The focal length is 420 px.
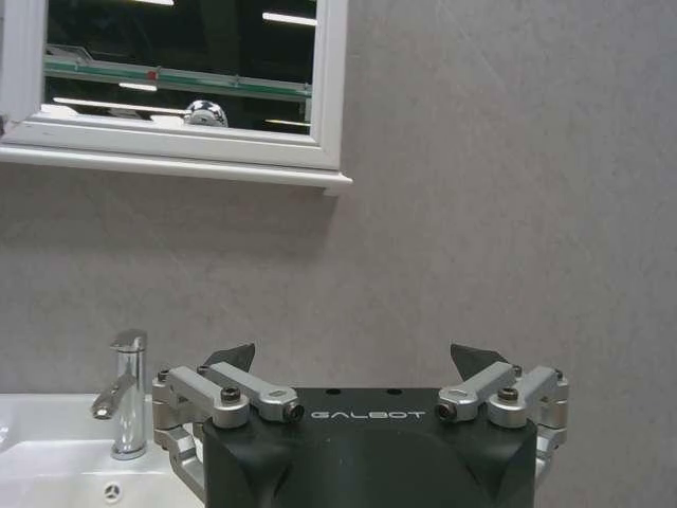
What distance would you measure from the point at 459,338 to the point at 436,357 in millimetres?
58

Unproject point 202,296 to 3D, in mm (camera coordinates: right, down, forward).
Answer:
(-229, 70, 723)

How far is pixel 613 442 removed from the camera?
0.843m

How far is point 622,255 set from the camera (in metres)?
0.843

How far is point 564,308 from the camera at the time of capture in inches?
32.48

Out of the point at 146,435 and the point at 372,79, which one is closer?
the point at 146,435

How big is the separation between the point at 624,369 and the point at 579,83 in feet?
1.943

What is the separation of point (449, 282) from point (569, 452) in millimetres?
432

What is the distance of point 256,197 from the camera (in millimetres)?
734

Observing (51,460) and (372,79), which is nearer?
(51,460)

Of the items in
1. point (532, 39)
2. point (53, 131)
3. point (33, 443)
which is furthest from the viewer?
point (532, 39)

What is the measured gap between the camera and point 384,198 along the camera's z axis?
0.769m

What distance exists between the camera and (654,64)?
2.789 feet

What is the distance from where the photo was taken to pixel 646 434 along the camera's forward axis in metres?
0.854

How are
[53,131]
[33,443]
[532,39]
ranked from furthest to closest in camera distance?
[532,39]
[33,443]
[53,131]

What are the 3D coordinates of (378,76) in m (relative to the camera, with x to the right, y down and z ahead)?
(0.082, -0.333, 0.764)

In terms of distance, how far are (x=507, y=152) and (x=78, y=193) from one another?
0.780 meters

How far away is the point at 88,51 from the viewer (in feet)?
2.009

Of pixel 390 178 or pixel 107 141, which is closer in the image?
pixel 107 141

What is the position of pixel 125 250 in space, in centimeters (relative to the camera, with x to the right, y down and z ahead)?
(-35.5, -1.1, 70.3)

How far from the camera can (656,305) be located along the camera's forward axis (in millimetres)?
855

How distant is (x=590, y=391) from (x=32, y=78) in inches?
43.69

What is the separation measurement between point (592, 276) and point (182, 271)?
0.796 meters
